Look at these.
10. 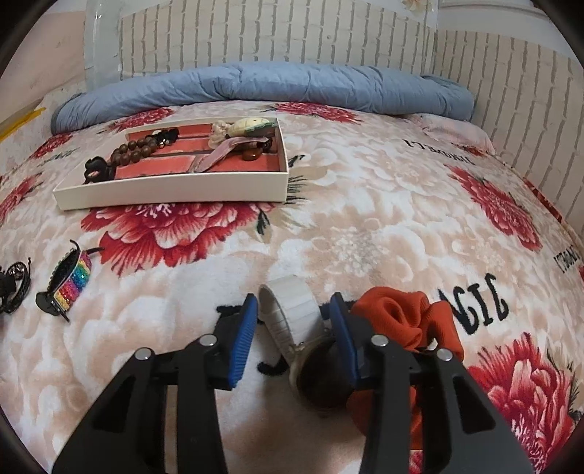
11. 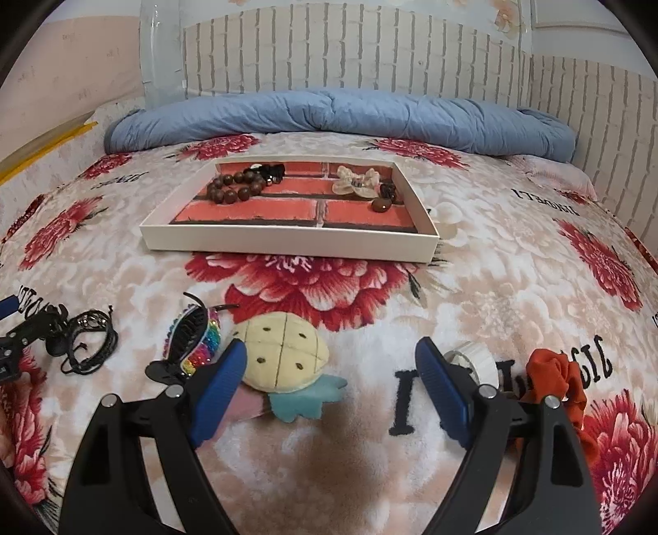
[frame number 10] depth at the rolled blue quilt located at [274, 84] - 0.64 meters.
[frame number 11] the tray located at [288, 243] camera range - 0.24 meters.
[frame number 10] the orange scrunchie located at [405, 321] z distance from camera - 0.09 meters.
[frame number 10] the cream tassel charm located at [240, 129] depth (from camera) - 0.28 meters.
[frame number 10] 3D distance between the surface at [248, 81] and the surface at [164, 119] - 0.32 meters.
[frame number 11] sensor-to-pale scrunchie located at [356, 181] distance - 0.35 meters.
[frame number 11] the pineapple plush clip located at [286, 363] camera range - 0.13 meters.
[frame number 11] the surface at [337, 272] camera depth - 0.24 meters.
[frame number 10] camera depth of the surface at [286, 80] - 0.64 meters.
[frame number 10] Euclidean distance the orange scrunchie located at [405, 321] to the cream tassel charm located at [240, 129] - 0.30 meters.
